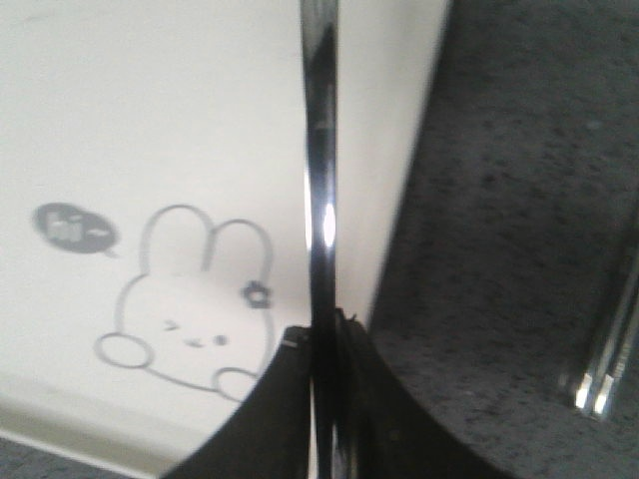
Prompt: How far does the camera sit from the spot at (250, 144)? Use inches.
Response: 7.1 inches

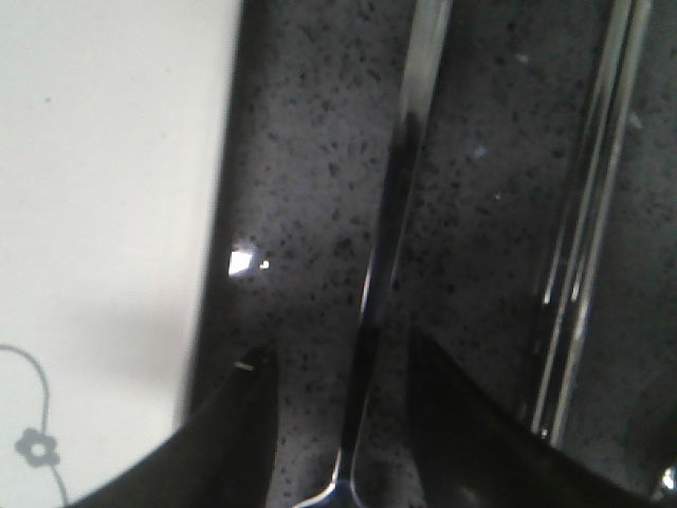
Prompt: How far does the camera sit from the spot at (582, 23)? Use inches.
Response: 5.0 inches

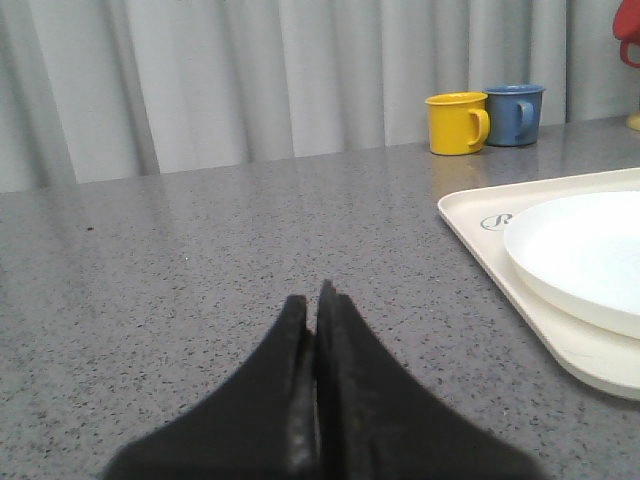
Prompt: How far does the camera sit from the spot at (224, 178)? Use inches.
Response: 26.2 inches

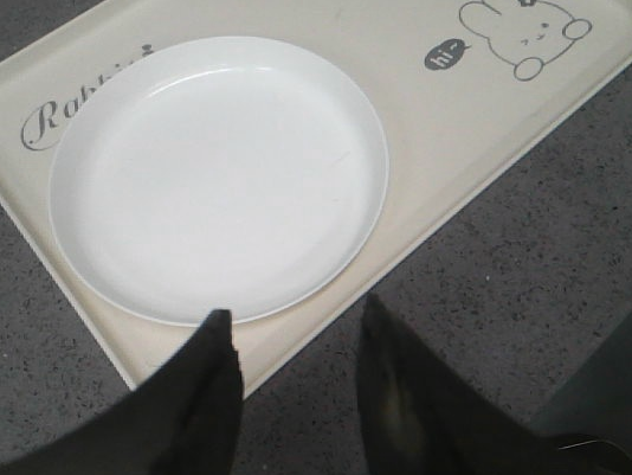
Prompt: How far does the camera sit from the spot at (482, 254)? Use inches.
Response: 12.1 inches

